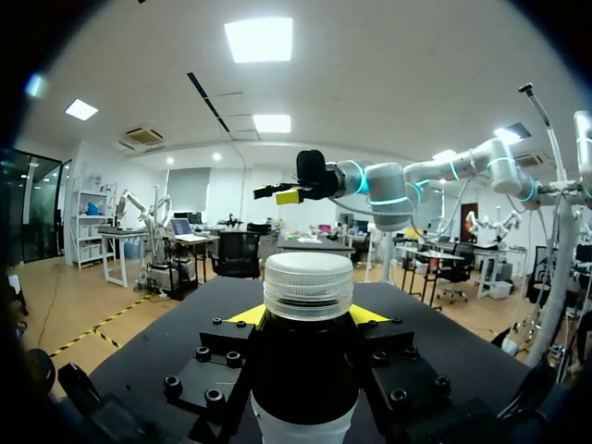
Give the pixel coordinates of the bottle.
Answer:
(306, 369)

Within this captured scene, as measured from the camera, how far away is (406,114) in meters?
2.00

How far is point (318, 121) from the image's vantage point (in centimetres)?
256.0

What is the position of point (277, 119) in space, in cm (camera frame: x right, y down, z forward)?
(-33.8, -151.8, 241.7)

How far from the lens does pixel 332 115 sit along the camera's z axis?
92.01 inches

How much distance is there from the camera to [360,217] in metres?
4.55

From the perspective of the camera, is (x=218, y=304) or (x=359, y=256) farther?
(x=359, y=256)

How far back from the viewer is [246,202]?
14.895ft

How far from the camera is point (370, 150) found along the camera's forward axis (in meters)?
3.47

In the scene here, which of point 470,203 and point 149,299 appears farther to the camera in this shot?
point 470,203

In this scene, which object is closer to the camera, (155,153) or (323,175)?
(323,175)

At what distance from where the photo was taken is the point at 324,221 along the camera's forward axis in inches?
178.20

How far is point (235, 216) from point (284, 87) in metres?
3.34

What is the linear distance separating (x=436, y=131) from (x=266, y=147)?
9.751ft

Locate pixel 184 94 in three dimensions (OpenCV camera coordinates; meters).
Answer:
(-1.386, -1.579, 1.590)

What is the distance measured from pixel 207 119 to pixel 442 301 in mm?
4644

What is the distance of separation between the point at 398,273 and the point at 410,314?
4.07m

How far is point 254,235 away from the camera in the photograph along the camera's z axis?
2.09 metres
